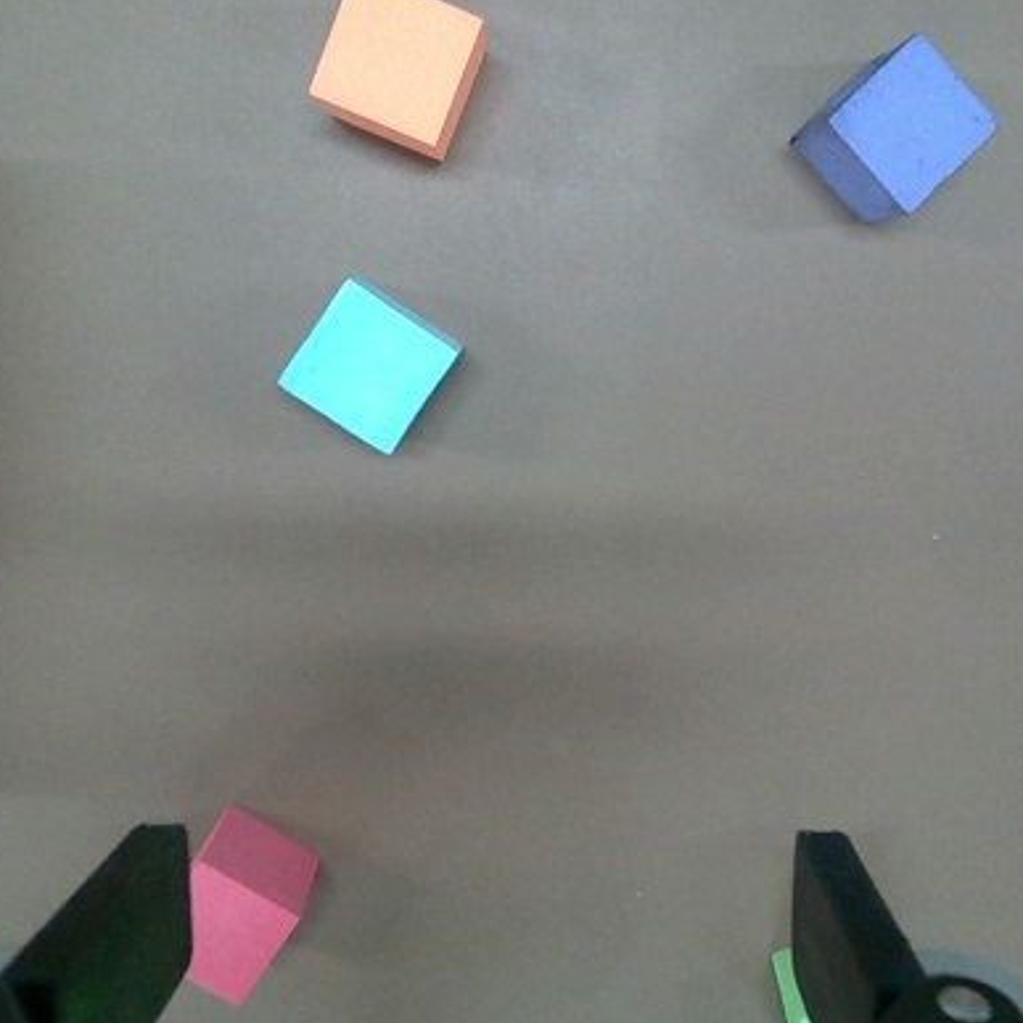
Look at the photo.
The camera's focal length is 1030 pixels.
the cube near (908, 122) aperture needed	3 inches
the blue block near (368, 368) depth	19 inches
